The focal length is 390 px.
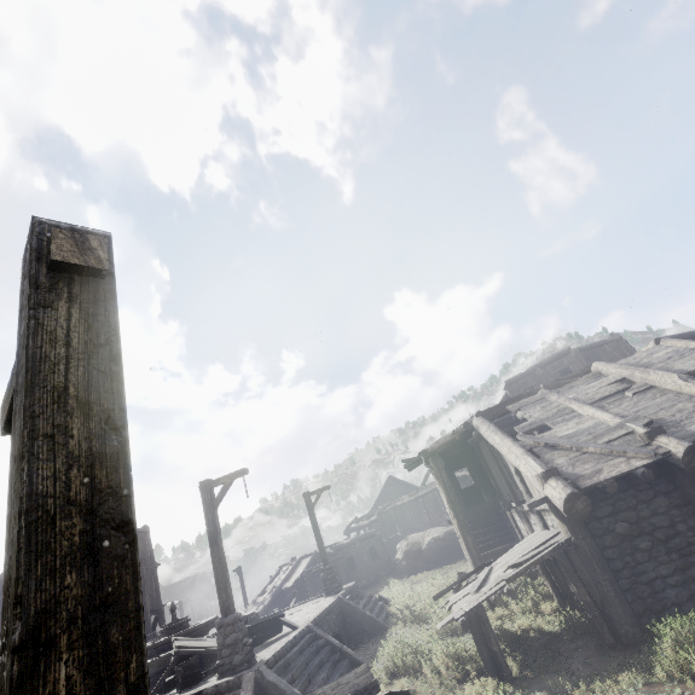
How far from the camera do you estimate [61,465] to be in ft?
3.67

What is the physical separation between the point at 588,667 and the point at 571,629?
1443 mm

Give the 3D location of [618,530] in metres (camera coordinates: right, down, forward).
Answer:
(5.69, 3.84, 8.44)

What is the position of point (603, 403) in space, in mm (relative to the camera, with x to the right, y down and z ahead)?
(7605, 1644, 11809)

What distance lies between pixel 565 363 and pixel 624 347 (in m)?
3.72

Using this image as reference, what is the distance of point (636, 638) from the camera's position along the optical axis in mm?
7529

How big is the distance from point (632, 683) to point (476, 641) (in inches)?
108

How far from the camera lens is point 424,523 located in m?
38.3

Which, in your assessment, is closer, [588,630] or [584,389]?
[588,630]

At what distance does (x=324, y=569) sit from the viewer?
1909cm

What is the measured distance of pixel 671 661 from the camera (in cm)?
638

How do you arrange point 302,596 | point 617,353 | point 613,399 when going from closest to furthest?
point 613,399
point 617,353
point 302,596

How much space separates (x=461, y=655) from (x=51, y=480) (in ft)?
36.1

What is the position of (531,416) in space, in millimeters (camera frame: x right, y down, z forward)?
(6005, 2250, 12956)

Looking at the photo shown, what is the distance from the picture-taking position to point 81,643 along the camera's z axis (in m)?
0.96

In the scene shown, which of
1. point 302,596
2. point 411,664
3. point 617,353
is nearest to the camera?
point 411,664

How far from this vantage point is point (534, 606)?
36.9ft

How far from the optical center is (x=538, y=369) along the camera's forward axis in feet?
81.1

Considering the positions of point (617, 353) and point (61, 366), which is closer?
point (61, 366)

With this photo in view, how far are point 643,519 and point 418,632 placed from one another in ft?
28.0

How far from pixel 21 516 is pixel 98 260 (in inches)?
37.7

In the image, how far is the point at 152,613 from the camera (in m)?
28.3

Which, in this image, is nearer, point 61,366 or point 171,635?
point 61,366
